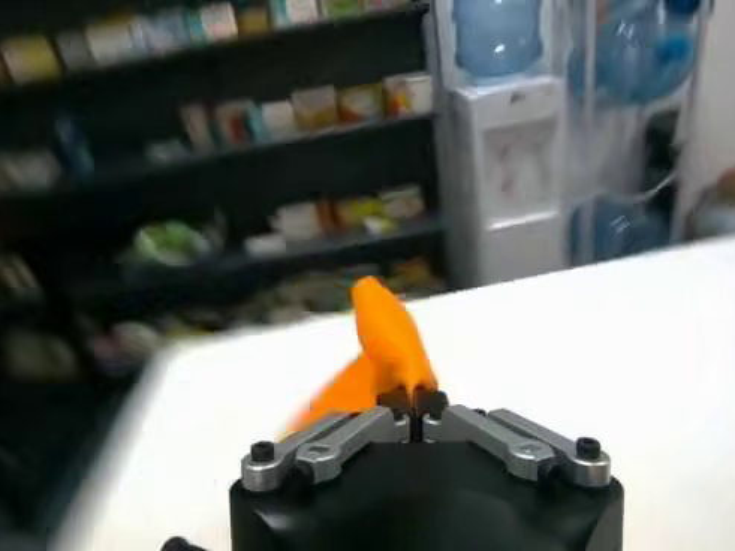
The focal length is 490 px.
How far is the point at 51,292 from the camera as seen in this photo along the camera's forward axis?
1.61m

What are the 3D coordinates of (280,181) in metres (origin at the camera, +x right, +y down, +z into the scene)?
(-0.325, -0.351, 1.867)

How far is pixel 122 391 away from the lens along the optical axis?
73.74 inches

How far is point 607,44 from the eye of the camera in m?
1.47

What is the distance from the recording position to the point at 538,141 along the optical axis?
4.973 ft

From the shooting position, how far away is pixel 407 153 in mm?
1854

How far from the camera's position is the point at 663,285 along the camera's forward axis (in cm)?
56.8

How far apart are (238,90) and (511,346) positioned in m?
1.54

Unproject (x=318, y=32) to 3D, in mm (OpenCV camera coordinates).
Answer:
(-166, -821, 1670)

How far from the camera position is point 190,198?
186.6 cm

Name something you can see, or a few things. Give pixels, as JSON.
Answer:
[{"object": "orange cloth", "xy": [380, 348]}]

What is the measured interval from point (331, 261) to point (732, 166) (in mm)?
1720

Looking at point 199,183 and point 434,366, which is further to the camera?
point 199,183

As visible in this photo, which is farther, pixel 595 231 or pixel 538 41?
pixel 595 231

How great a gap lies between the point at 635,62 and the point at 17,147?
2051 mm

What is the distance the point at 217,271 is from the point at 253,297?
1.107 feet

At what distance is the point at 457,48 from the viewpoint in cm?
152.1
